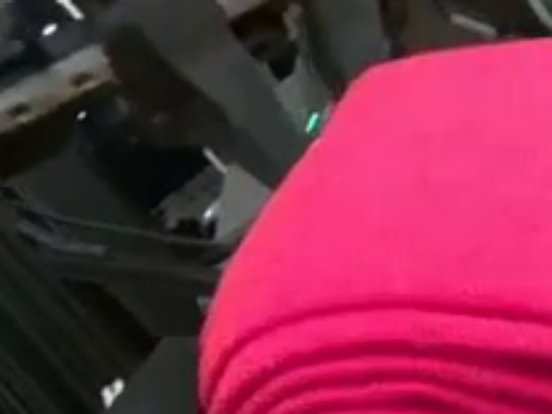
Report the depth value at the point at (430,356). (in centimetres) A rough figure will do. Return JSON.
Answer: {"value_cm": 8}
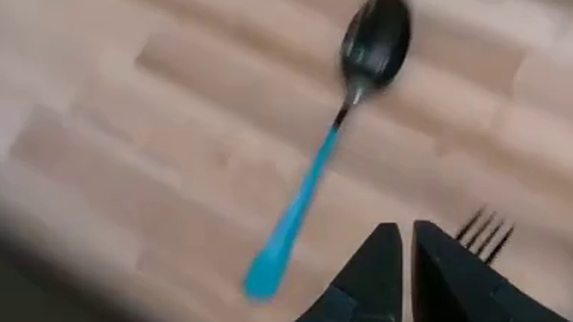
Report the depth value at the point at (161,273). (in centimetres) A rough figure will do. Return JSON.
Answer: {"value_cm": 31}
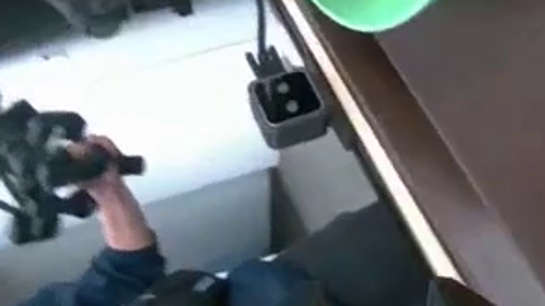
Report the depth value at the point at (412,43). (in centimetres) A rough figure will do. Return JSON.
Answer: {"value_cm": 30}
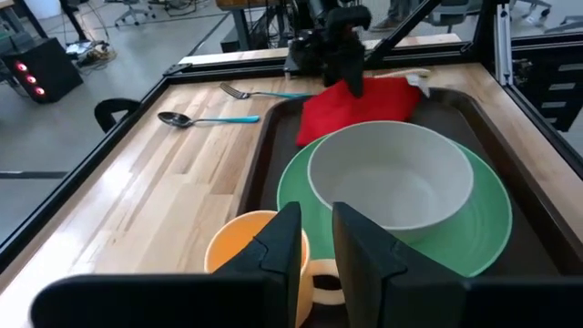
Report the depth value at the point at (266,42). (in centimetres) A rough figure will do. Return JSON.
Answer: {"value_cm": 205}
